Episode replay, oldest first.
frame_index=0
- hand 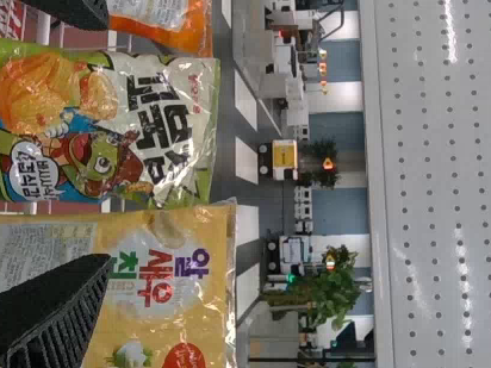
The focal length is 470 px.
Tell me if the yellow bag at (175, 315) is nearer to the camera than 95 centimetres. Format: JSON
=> {"result": true}
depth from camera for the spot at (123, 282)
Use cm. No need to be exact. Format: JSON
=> {"result_cm": 40}
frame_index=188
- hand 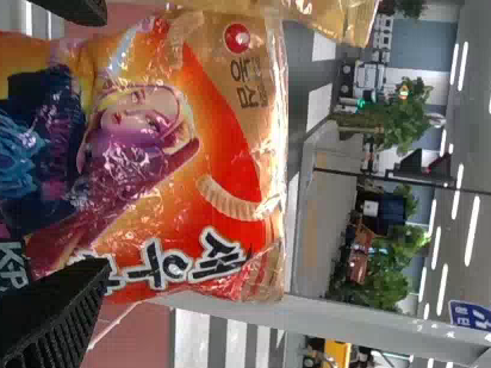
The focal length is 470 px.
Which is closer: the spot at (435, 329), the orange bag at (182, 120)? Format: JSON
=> {"result": "orange bag at (182, 120)"}
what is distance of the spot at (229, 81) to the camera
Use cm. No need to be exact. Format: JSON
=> {"result_cm": 21}
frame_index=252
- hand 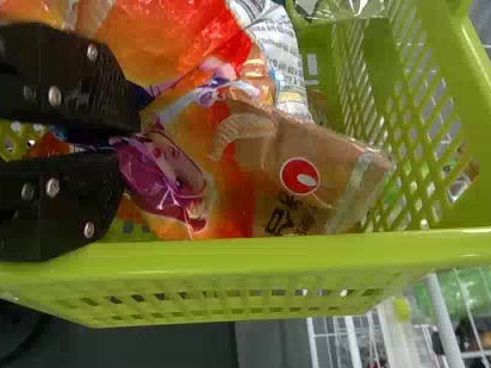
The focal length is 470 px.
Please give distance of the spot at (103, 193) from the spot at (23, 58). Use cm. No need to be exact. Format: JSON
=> {"result_cm": 5}
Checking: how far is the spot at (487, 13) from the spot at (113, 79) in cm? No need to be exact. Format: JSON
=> {"result_cm": 199}
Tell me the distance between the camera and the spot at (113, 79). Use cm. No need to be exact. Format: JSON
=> {"result_cm": 16}
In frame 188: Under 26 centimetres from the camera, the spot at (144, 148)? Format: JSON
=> {"result": true}
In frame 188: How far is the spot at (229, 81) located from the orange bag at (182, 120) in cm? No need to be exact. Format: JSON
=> {"result_cm": 3}
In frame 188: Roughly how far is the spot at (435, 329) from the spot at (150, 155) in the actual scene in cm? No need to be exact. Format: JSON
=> {"result_cm": 19}
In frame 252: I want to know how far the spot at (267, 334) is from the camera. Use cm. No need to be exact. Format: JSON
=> {"result_cm": 102}
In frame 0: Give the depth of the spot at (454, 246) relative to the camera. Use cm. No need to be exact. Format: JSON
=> {"result_cm": 42}
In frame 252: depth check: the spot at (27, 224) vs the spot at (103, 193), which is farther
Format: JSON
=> {"result": "spot at (103, 193)"}
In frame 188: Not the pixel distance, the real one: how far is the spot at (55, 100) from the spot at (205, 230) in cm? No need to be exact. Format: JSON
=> {"result_cm": 9}
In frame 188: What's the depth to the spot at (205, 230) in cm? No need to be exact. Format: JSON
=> {"result_cm": 22}
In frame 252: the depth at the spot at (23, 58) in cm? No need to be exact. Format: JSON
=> {"result_cm": 12}
